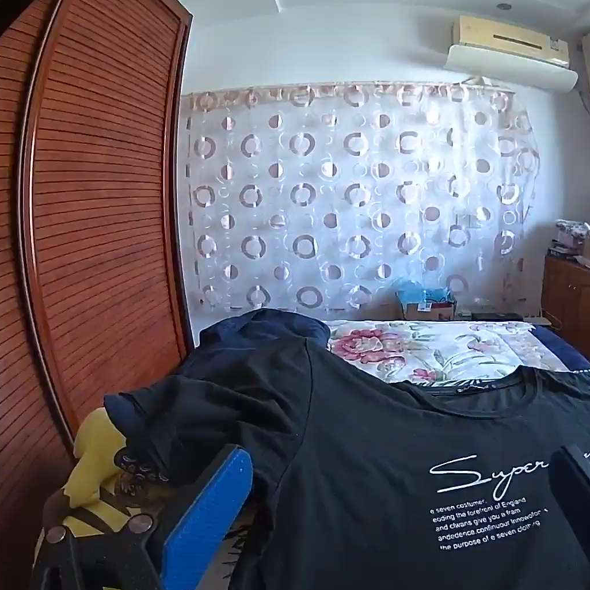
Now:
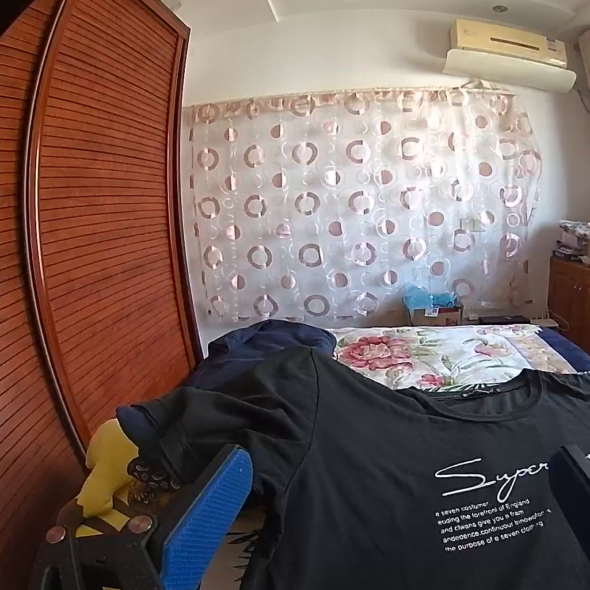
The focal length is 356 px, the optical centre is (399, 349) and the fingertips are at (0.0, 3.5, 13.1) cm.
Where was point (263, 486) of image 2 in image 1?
[253, 480]
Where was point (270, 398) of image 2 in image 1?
[263, 389]
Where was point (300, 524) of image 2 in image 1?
[292, 521]
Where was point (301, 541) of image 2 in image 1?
[293, 539]
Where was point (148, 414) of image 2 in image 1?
[136, 403]
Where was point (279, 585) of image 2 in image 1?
[270, 584]
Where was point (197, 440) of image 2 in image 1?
[186, 431]
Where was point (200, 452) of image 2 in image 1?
[190, 445]
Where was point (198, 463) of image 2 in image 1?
[189, 456]
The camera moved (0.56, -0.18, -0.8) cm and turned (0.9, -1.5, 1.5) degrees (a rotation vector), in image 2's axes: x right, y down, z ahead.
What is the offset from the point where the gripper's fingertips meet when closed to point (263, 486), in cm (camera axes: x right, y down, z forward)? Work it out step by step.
Same point in image 1: (253, 480)
Lens distortion: too large to triangulate
Estimated depth ≈ 22.2 cm
Right of the camera ≈ -9.5 cm
Down from the camera ≈ 9.5 cm
From the fingertips = (right, down, depth) - fingertips = (-9.5, 9.5, 22.2) - (0.0, 3.5, 13.1) = (-9.5, 6.0, 9.1) cm
Between the fingers? no
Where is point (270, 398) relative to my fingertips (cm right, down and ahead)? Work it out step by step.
Same point in image 1: (263, 389)
Lens distortion: small
With the camera's turn undone = (263, 389) rotated by (-0.9, 1.5, -1.5) degrees = (274, 398)
Shift in x = 274 - 270 = 4 px, too small to triangulate
Estimated depth ≈ 30.7 cm
Right of the camera ≈ -11.7 cm
Down from the camera ≈ 4.4 cm
From the fingertips = (right, down, depth) - fingertips = (-11.7, 4.4, 30.7) - (0.0, 3.5, 13.1) = (-11.7, 0.9, 17.6) cm
Between the fingers? no
